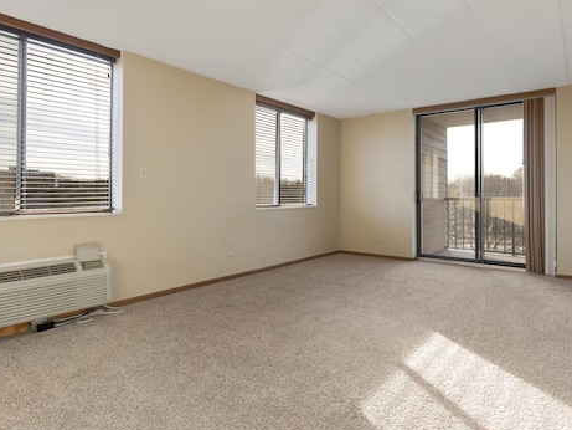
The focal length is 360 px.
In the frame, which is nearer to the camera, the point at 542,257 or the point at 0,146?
the point at 0,146

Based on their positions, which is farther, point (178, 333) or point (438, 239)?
point (438, 239)

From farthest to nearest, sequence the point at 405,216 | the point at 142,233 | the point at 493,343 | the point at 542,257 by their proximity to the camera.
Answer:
1. the point at 405,216
2. the point at 542,257
3. the point at 142,233
4. the point at 493,343

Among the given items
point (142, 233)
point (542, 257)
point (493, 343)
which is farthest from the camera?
point (542, 257)

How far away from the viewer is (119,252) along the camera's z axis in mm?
3567

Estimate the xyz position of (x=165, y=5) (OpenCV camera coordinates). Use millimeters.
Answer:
(-899, -1565, 2651)

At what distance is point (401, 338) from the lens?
2.77 m

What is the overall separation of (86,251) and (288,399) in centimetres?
233

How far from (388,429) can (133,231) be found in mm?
2936

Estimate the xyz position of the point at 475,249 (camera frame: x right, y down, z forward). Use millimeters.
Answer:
(2936, 521, 5609)

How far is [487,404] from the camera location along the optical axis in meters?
1.90

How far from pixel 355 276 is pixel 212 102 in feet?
9.46

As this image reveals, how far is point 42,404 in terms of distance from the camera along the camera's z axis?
191 centimetres

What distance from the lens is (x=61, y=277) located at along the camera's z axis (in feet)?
10.0

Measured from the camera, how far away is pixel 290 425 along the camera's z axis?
1726 millimetres

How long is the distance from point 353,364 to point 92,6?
3161 millimetres

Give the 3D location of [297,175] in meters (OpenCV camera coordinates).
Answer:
(0.18, -0.65, 5.95)

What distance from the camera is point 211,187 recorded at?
440 centimetres

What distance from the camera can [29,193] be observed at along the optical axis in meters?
3.08

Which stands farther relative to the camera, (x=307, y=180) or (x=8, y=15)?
(x=307, y=180)

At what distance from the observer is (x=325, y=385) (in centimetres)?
208

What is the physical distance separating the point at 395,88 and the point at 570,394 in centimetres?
377

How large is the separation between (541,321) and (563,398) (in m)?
1.38
